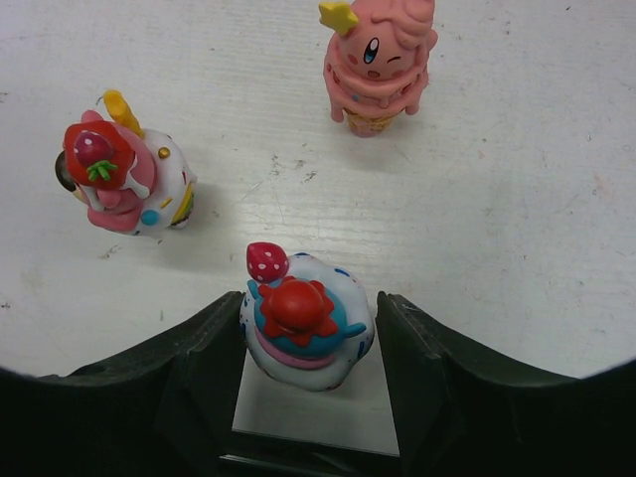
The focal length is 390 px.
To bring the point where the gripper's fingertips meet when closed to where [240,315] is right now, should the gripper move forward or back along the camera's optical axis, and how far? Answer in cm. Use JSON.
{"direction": "back", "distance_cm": 2.5}

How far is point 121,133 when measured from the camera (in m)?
0.12

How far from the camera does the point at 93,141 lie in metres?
0.10

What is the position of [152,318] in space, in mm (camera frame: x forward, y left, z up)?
(172, 72, -36)

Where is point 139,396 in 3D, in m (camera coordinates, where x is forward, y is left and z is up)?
(0.060, 0.027, -0.025)

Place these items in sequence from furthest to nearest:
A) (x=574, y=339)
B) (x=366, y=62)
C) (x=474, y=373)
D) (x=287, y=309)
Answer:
1. (x=574, y=339)
2. (x=366, y=62)
3. (x=287, y=309)
4. (x=474, y=373)

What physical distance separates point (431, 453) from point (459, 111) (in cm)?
15.2

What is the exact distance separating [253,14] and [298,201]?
0.10 metres

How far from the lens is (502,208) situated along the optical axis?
0.17m

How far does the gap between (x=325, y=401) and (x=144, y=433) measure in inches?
4.34

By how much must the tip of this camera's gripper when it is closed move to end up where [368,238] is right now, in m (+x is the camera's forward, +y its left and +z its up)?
(0.025, -0.026, 0.018)

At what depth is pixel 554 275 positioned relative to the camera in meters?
0.17

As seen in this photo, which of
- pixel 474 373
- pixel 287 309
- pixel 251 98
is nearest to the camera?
pixel 474 373

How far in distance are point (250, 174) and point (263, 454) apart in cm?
12.1

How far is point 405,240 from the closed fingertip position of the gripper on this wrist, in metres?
0.05

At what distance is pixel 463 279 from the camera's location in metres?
0.17

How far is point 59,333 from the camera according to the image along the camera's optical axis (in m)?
0.17

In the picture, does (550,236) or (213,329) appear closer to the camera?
(213,329)

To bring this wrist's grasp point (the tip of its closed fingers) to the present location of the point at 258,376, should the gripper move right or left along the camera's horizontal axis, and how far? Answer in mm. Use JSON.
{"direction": "left", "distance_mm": 21}

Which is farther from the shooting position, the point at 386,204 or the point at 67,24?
the point at 67,24

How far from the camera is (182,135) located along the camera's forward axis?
0.618 ft

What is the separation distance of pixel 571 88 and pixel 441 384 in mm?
174

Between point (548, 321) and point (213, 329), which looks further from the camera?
point (548, 321)

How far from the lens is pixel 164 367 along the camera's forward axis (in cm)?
7.5

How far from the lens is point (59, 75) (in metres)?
0.20

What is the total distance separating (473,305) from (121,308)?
154 millimetres

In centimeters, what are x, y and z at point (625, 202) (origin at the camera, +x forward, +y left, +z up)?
(17.2, -13.7, 1.6)
